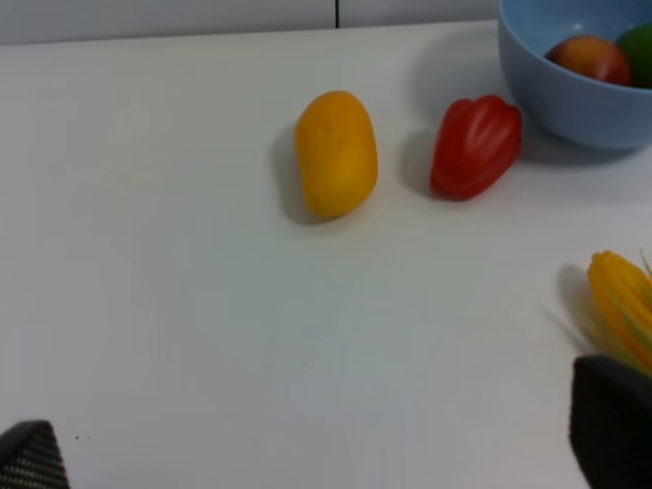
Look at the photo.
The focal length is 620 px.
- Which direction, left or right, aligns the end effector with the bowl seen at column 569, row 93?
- Right!
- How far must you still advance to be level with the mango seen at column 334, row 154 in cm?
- 28.5 cm along the approach axis.
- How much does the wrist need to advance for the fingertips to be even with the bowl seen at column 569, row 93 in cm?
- 31.2 cm ahead.
